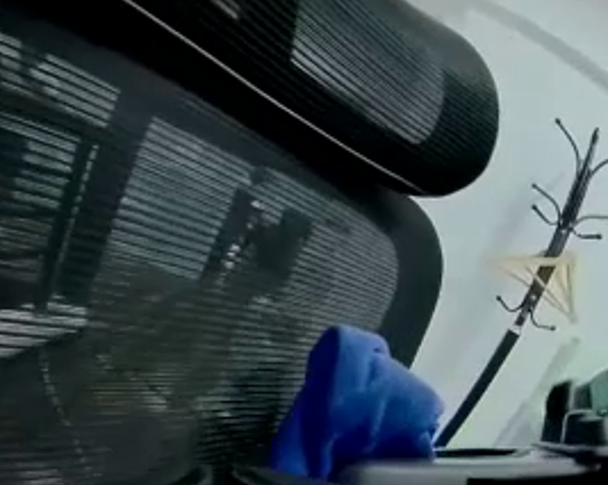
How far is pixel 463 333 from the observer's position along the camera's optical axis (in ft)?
4.439

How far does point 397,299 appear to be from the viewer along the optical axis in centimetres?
32.9

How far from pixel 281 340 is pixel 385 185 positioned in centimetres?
13.6

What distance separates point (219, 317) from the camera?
7.41 inches

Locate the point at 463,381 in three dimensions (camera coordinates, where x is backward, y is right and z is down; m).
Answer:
(-1.345, 0.680, 0.545)

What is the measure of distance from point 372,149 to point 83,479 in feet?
0.883

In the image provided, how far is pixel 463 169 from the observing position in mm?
270

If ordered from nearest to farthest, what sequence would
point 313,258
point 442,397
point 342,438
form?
point 342,438 → point 313,258 → point 442,397

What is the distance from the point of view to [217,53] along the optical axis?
149 millimetres

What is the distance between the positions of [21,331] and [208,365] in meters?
0.107

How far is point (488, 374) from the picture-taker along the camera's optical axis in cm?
117.1

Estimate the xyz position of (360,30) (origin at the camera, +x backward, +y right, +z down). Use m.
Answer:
(-0.218, 0.041, -0.137)

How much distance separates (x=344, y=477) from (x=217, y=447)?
116 millimetres

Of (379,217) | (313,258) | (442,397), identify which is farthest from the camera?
(442,397)

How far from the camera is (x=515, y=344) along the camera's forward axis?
126.1 centimetres

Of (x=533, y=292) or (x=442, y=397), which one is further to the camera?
(x=442, y=397)

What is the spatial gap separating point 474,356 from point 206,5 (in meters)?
1.521

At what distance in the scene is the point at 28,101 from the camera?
0.101m

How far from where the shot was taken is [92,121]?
0.122 metres

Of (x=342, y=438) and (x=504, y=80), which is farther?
(x=504, y=80)

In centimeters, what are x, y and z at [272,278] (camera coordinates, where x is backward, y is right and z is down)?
(-21.3, -1.9, 2.2)

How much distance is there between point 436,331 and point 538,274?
1.474 ft
